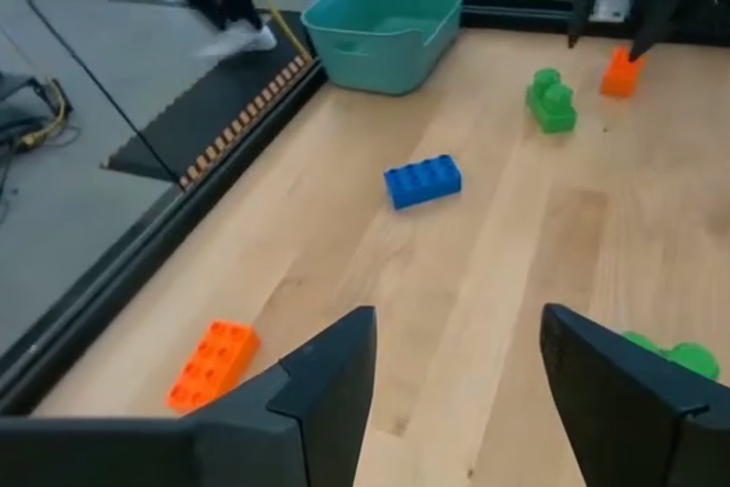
<question>Seen from the wrist camera, if a straight sideways move brings the gripper against the orange two-by-four block @ (x=218, y=360), which side of the orange two-by-four block @ (x=218, y=360), right or left, gets touched?
a. right
b. left</question>
<answer>a</answer>
<question>To centre the orange two-by-four block @ (x=218, y=360), which direction would be counterproductive to pan, right or left?
a. right
b. left</question>
<answer>a</answer>
